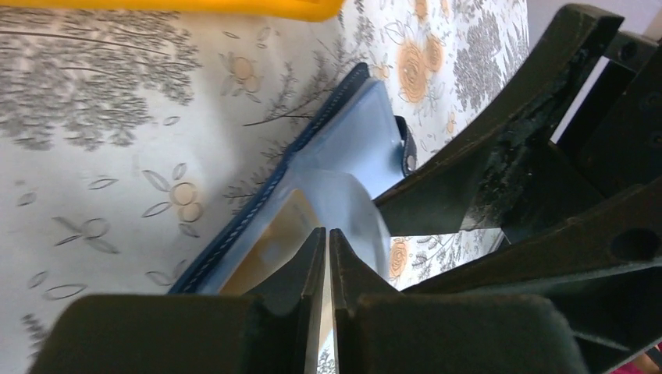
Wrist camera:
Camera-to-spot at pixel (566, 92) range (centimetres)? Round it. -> Roughly 12 cm.
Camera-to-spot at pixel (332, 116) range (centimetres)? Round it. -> Roughly 18 cm.
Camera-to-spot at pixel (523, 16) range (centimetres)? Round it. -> Roughly 49 cm.
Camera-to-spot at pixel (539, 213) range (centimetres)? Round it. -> Roughly 15 cm.
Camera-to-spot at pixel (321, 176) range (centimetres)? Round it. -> Roughly 16 cm.
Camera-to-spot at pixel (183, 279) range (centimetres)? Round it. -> Roughly 13 cm.
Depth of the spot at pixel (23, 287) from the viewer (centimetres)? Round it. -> Roughly 10 cm.
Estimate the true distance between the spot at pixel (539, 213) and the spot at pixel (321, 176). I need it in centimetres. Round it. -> Roughly 10 cm.
